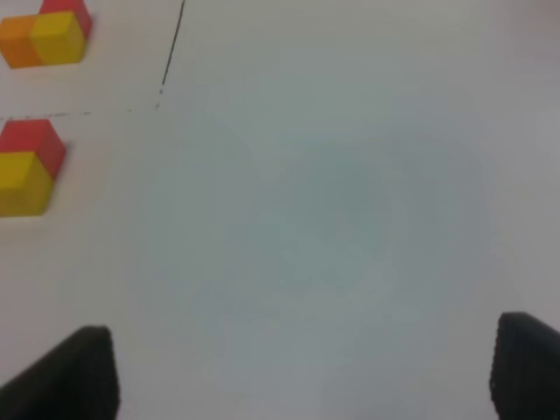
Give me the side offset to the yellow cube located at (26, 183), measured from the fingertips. Left by 20.5 cm
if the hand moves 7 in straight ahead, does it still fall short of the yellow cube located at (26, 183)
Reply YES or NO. YES
